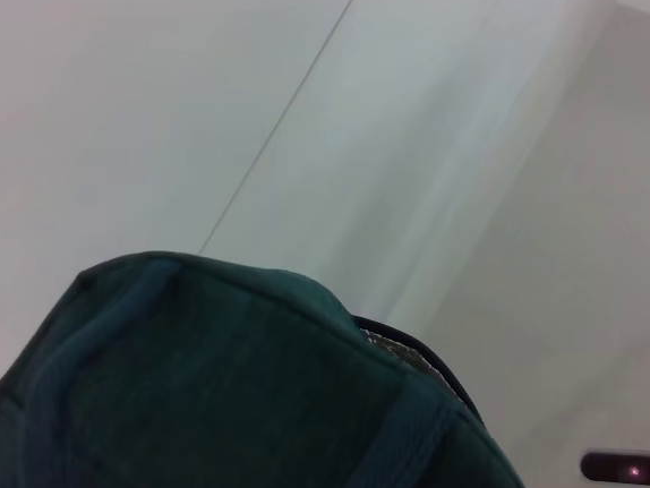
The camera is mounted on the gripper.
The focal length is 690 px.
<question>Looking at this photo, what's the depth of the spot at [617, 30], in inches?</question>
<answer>Roughly 62 inches from the viewpoint.</answer>
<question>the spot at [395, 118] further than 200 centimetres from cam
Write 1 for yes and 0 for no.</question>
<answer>0</answer>
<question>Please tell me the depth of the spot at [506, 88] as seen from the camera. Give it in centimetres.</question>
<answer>About 119 centimetres.</answer>
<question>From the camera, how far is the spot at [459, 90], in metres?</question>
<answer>I'd estimate 1.02 metres.</answer>
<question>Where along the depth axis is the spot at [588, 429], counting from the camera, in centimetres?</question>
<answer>Estimated at 145 centimetres.</answer>
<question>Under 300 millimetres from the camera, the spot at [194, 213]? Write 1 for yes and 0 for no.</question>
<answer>0</answer>
